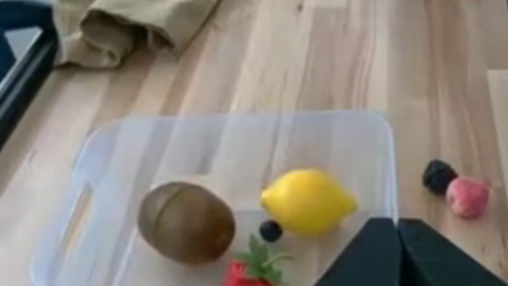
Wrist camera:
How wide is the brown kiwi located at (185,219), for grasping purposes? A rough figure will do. 6cm.
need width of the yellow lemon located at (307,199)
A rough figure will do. 5cm.
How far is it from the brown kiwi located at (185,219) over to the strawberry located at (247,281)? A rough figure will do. 6cm.
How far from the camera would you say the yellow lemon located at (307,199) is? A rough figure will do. 42cm.
